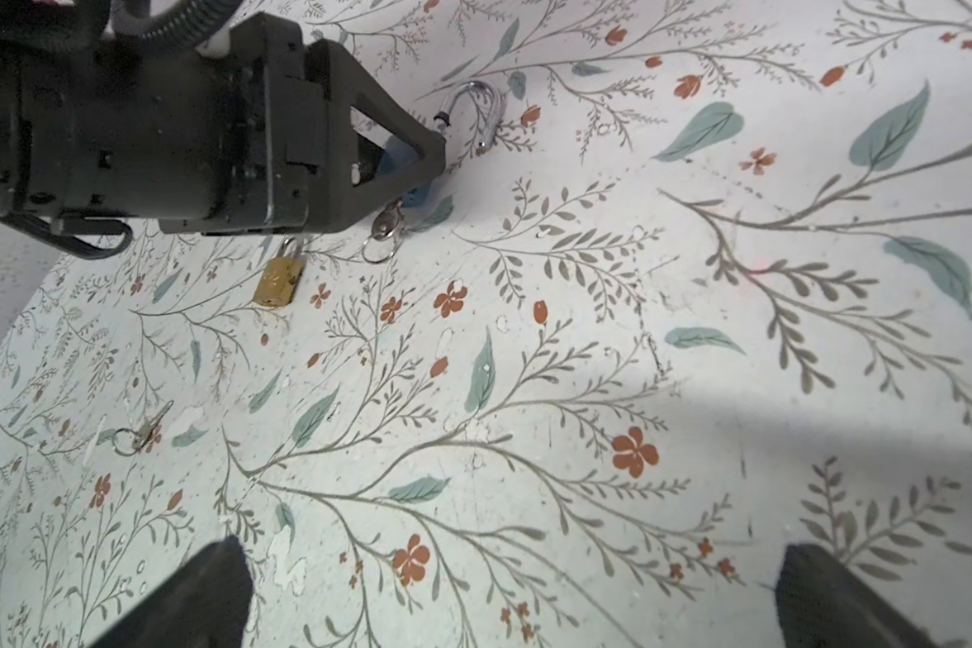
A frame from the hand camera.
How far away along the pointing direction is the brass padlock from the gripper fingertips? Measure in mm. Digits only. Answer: 208
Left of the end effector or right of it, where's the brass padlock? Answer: left
